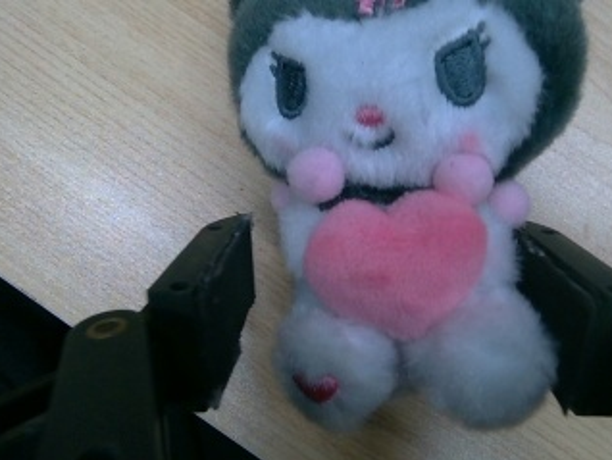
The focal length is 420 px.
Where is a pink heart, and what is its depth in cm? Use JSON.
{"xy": [393, 258], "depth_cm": 6.8}
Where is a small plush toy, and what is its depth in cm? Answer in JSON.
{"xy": [405, 97], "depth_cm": 6.9}
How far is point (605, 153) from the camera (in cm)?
11.8
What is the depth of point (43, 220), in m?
0.12
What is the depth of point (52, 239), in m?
0.12
